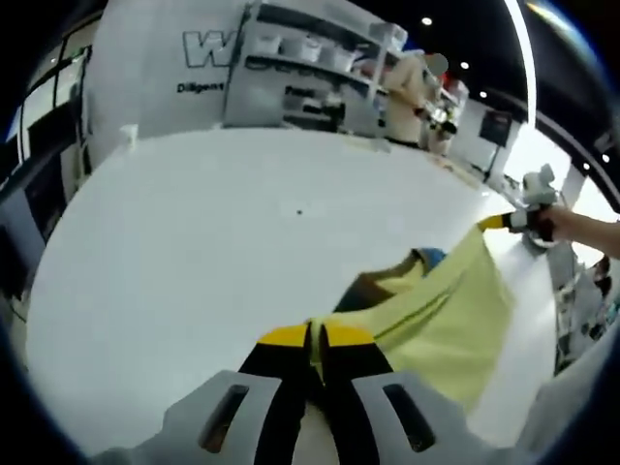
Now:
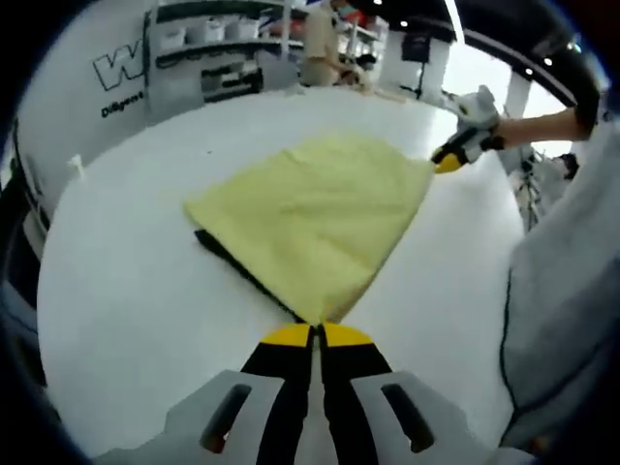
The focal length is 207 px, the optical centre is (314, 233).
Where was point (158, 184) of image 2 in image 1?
[222, 237]
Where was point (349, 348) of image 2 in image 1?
on the gripper
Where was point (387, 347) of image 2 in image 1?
out of view
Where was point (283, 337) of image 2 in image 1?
on the gripper
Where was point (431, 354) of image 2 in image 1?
out of view
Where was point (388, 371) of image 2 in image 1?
on the gripper
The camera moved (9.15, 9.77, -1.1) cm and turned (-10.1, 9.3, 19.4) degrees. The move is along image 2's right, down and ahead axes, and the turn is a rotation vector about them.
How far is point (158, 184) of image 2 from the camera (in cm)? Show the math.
In image 1: (222, 237)
Lens distortion: too large to triangulate
Depth by eye ≈ 27.6 cm
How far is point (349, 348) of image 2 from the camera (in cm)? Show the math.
In image 1: it moves with the camera, so can't triangulate
Depth by eye ≈ 8.3 cm
